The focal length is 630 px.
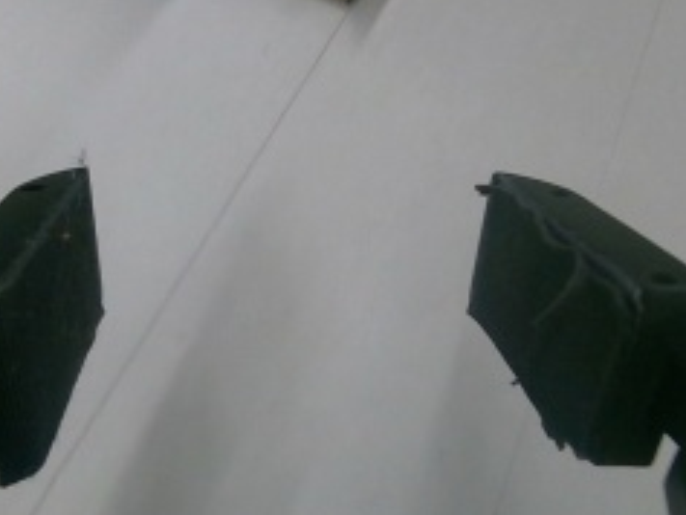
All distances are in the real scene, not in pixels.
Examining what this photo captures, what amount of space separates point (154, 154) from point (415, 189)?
75 millimetres

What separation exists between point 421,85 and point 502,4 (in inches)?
1.94

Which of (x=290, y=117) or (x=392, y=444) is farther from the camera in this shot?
(x=290, y=117)

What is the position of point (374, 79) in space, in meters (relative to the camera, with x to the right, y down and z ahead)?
(0.009, -0.055, 0.200)

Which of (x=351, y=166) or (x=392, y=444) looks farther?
(x=351, y=166)

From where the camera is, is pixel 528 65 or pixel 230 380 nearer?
pixel 230 380

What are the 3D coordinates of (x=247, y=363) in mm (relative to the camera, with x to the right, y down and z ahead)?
(-24, 26, 152)

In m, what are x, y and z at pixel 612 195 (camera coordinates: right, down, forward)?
(0.077, -0.018, 0.197)

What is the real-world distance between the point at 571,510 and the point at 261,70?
0.145 m

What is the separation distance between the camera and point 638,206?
197mm

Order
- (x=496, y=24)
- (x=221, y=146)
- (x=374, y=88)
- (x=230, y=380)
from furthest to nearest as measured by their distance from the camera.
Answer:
(x=496, y=24) → (x=374, y=88) → (x=221, y=146) → (x=230, y=380)

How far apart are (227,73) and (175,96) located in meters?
0.018

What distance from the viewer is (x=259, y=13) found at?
0.666ft

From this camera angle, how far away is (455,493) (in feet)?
0.488

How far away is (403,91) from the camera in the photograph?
0.200m

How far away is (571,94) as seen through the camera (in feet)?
0.697

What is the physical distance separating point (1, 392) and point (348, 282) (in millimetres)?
108

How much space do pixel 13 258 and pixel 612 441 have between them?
3.01 inches

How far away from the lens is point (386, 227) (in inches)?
6.96

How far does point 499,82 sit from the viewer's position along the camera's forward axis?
0.209 metres

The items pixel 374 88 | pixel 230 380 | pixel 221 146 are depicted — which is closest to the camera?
pixel 230 380

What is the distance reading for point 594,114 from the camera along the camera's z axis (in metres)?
0.210

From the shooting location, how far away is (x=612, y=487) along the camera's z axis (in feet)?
0.517
